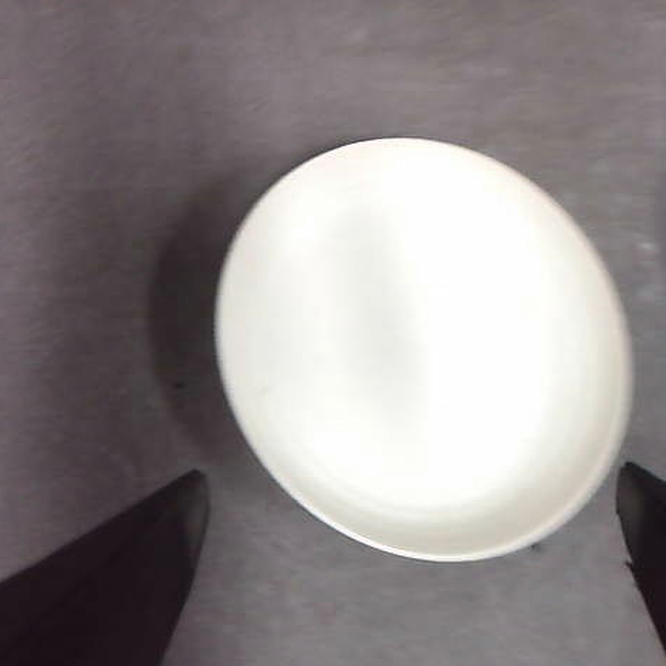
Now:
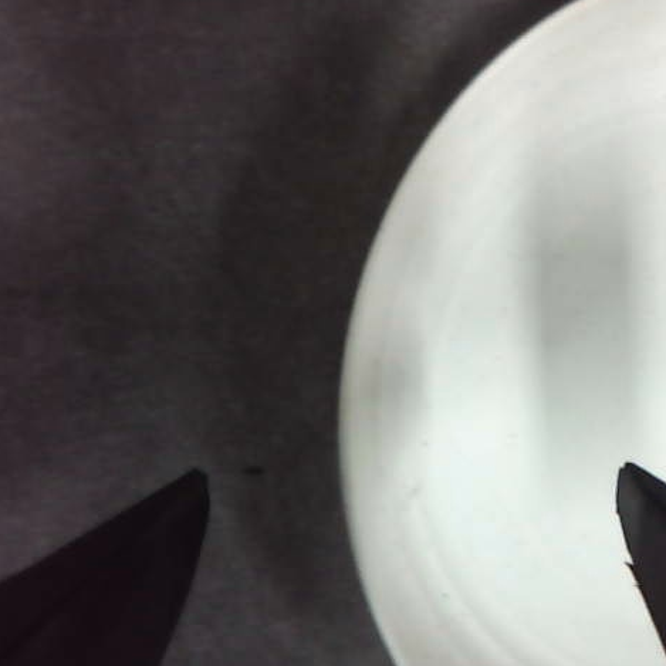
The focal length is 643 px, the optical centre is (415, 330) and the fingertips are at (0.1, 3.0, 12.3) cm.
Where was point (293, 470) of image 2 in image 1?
[199, 384]
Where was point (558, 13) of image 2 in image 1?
[325, 154]
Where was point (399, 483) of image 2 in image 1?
[256, 381]
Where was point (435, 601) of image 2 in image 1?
[282, 443]
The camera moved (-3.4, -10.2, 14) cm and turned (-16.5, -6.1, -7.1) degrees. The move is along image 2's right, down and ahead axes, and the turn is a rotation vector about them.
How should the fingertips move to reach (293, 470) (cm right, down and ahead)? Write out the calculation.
Same point in image 1: (199, 384)
Lens distortion: small
Corrected for the turn = (199, 384) rotated by (16.5, 6.1, 7.1) degrees = (276, 175)
Shift in y = 175 - 470 = -295 px
Pixels from centre = 175 - 330 = -155 px
Depth = (focal length * move down - pixels from centre * move ahead) / shift = (643 * (-10.2) - (-155) * 14) / (-295) = (-6558.6 - (-2170)) / (-295) = -4388.6 / (-295) = 14.9 cm
Right of the camera = (x - centre x) * depth / focal length = (293 - 415) * 14.9 / 643 = -2.8 cm
Down from the camera = (y - centre y) * depth / focal length = (470 - 330) * 14.9 / 643 = 3.2 cm
From the fingertips = (right, down, depth) - fingertips = (-2.8, 3.2, 14.9) - (0.1, 3.0, 12.3) = (-2.9, 0.2, 2.6) cm
Would the fingertips close on that exact spot? no
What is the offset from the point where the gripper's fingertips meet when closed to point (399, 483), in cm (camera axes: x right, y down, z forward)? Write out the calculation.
Same point in image 1: (256, 381)
Lens distortion: small
Corrected for the turn = (256, 381) rotated by (16.5, 6.1, 7.1) degrees = (331, 179)
Shift in y = 179 - 483 = -304 px
Pixels from centre = 179 - 330 = -151 px
Depth = (focal length * move down - pixels from centre * move ahead) / shift = (643 * (-10.2) - (-151) * 14) / (-304) = (-6558.6 - (-2114)) / (-304) = -4444.6 / (-304) = 14.6 cm
Right of the camera = (x - centre x) * depth / focal length = (399 - 415) * 14.6 / 643 = -0.4 cm
Down from the camera = (y - centre y) * depth / focal length = (483 - 330) * 14.6 / 643 = 3.5 cm
From the fingertips = (right, down, depth) - fingertips = (-0.4, 3.5, 14.6) - (0.1, 3.0, 12.3) = (-0.5, 0.5, 2.3) cm
Would the fingertips close on that exact spot? no
